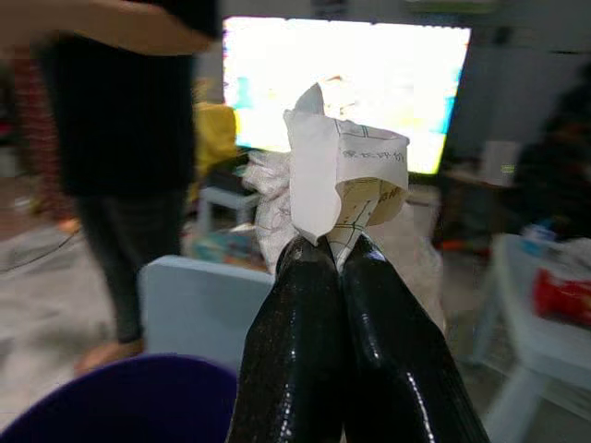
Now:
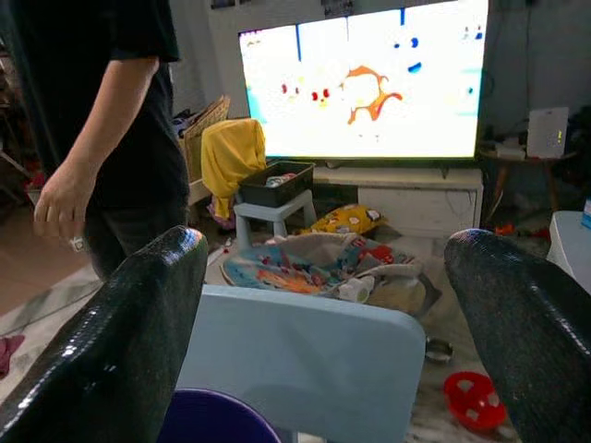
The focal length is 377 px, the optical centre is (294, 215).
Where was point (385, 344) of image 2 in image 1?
hidden
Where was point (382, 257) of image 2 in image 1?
hidden
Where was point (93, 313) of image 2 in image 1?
on the gripper
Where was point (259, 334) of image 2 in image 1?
[243, 315]
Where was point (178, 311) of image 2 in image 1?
on the gripper
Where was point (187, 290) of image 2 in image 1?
on the gripper
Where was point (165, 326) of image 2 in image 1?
on the gripper
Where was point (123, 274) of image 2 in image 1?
on the gripper
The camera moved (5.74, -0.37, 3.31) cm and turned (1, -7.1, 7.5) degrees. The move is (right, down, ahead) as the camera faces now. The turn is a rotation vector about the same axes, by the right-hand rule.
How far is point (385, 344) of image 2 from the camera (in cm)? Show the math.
In image 1: hidden, so can't triangulate
Estimated depth: about 42.6 cm
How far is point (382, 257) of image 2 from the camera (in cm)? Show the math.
In image 1: hidden, so can't triangulate
Estimated depth: about 131.4 cm
